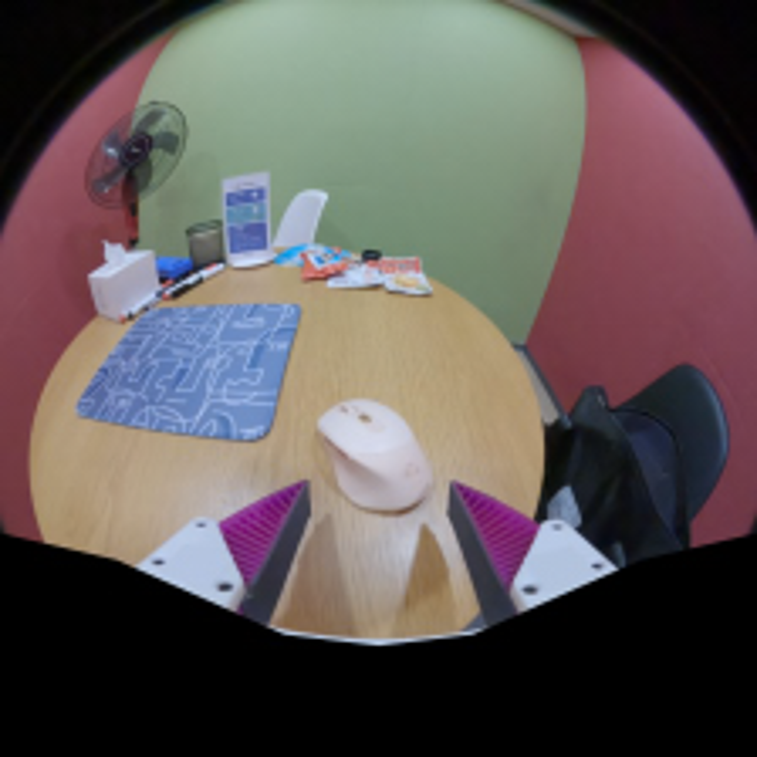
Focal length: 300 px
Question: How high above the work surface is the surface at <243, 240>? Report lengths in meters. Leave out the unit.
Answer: 0.057

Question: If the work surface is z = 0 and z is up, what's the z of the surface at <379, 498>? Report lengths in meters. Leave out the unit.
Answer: 0.015

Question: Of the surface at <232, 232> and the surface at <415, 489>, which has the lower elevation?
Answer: surface at <415, 489>

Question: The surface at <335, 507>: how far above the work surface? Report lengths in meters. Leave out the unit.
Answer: 0.000

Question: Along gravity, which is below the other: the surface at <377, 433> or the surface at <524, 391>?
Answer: surface at <524, 391>

